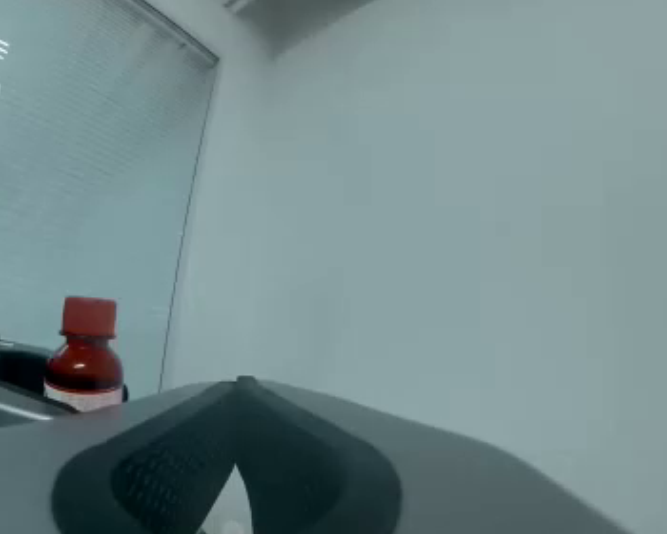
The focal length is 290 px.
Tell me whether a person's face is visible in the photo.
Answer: No, there is no face visible in the photo.
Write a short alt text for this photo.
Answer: Red-capped bottle near a pale wall, seen past a gripper
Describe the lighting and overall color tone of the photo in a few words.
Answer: Dim, with a cool bluish-green tint
What is the true 3D distance from the bottle seen at (86, 355) to the point at (183, 23)? Give it in mm.
Answer: 1304mm.
